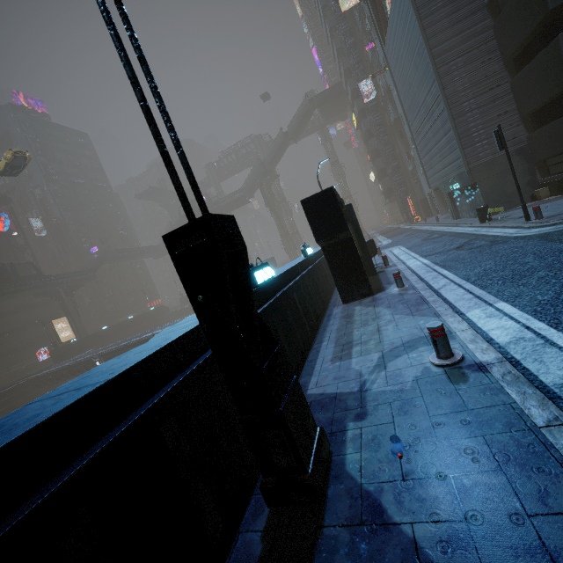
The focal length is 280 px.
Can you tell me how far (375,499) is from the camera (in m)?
2.63

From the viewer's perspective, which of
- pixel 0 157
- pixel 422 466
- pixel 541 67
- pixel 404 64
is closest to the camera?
pixel 422 466

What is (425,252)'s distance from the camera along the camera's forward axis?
13.6m

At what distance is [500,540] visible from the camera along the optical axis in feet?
6.51

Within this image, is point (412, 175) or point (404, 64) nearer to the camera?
point (404, 64)

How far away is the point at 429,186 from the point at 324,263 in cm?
1775

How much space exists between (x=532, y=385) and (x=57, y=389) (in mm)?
5160

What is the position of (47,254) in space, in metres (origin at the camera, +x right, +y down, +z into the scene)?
(-49.88, -5.73, 60.12)

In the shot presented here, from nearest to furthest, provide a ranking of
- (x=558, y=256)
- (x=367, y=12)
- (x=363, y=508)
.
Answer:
(x=363, y=508) → (x=558, y=256) → (x=367, y=12)

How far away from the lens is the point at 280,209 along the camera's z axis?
63188 mm

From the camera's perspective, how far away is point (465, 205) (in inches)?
758

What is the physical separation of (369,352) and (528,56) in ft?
60.1

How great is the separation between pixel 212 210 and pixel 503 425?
63.5m

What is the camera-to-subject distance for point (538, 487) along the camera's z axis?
86.9 inches

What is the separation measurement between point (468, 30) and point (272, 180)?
48.9m

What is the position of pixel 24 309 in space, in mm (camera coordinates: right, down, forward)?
(-43904, 4728, 48031)

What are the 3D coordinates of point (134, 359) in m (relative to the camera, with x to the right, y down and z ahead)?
(-1.50, 0.79, 2.87)

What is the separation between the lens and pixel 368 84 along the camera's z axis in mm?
35562

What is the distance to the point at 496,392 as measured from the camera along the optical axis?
10.9 feet

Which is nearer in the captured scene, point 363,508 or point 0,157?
point 363,508

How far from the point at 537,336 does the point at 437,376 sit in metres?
1.54

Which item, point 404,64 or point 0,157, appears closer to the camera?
point 404,64

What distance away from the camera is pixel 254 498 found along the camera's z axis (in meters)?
3.18
